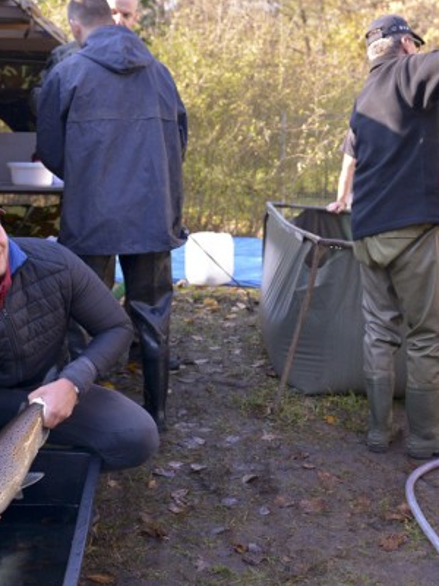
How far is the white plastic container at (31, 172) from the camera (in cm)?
662.9
